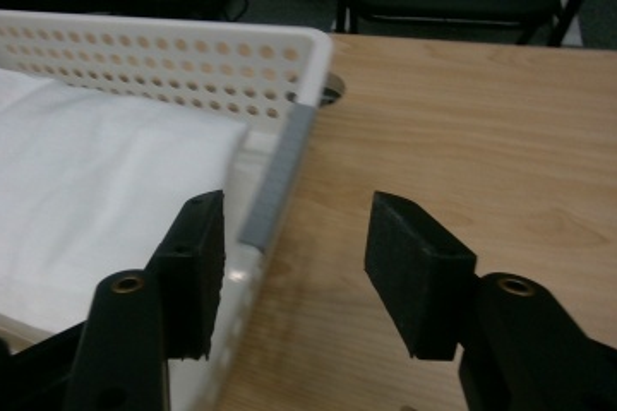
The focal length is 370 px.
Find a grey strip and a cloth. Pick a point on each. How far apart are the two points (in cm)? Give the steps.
Grey strip: pixel (275, 192), depth ≈ 14.9 cm
Cloth: pixel (52, 170), depth ≈ 19.3 cm
Difference across the image ≈ 11.5 cm
Depth difference = 19.3 - 14.9 = 4.4 cm
Total distance = sqrt(difference across the image^2 + depth difference^2) = sqrt(11.5^2 + 4.4^2) = 12.3 cm
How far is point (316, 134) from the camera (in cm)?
28.1
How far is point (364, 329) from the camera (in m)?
0.19
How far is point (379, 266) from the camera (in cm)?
9.5
